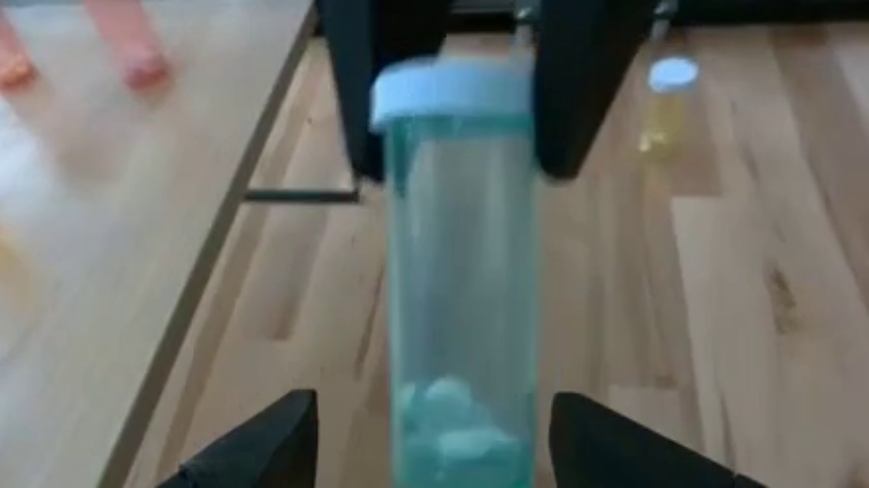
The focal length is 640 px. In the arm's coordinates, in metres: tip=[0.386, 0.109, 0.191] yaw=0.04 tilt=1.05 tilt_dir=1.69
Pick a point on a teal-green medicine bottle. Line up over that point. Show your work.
Teal-green medicine bottle: pixel (451, 119)
Going straight down, the gripper lands at: (446, 423)
Offset right in the picture ≈ 0.005 m
Offset up in the picture ≈ 0.026 m
Picture right, in the arm's axes = (cos(yaw), sin(yaw)) = (cos(0.04), sin(0.04)) = (0.999, 0.040)
Picture up, in the arm's axes = (-sin(yaw), cos(yaw)) = (-0.040, 0.999)
Move = offset right * picture right + offset up * picture up = 0.005 * (0.999, 0.040) + 0.026 * (-0.040, 0.999) = (0.004, 0.026) m
Target = tip + move = (0.386, 0.109) + (0.004, 0.026) = (0.390, 0.135) m
Distance to move = sqrt(0.004^2 + 0.026^2) = 0.026 m
Already lined up (within 0.02 m)? 0.026 >= 0.02, so no
